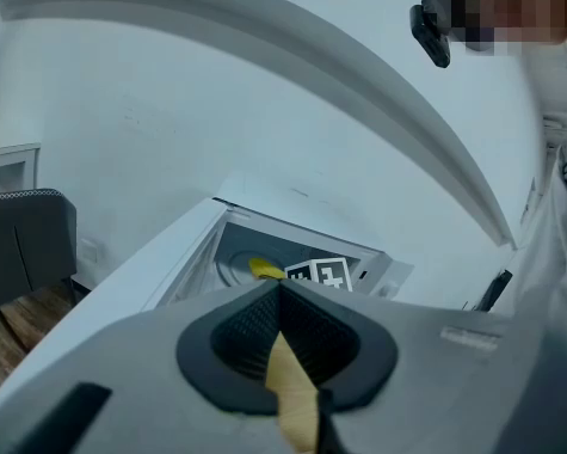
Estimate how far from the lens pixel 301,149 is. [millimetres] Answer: 593 mm
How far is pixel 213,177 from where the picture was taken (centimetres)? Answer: 57.5 cm
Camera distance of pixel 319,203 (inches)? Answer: 27.3 in
